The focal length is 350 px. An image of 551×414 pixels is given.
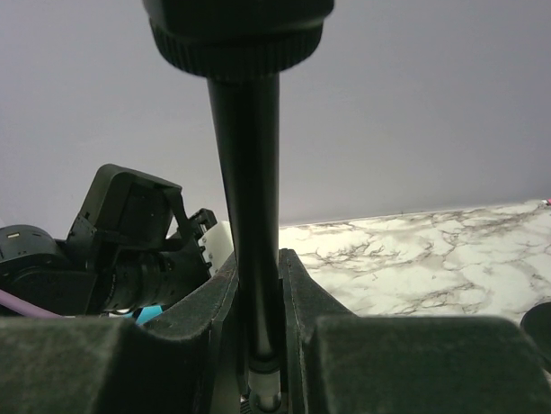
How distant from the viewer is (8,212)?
2.766 ft

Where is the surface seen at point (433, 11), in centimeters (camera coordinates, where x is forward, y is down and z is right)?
(50.0, -28.0, 22.6)

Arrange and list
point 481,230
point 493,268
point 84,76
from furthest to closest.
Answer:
1. point 84,76
2. point 481,230
3. point 493,268

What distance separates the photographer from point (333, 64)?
0.559m

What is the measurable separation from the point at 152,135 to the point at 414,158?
0.488m

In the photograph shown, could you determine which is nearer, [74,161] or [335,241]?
[335,241]

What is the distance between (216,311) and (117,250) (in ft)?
0.782

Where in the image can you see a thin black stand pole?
(246, 174)

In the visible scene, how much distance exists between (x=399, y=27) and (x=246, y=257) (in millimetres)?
549

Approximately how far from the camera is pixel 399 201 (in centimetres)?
67.6

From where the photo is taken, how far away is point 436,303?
0.489 metres

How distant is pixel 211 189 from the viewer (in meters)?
0.724

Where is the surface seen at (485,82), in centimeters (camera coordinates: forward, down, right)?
(54.0, -19.3, 32.7)

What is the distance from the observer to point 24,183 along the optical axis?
30.93 inches

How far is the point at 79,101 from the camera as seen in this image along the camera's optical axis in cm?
65.8

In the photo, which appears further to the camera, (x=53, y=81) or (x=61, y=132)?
(x=61, y=132)

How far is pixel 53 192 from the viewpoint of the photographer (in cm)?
78.9

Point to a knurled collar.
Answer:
(237, 58)

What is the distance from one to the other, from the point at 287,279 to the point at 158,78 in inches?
23.57
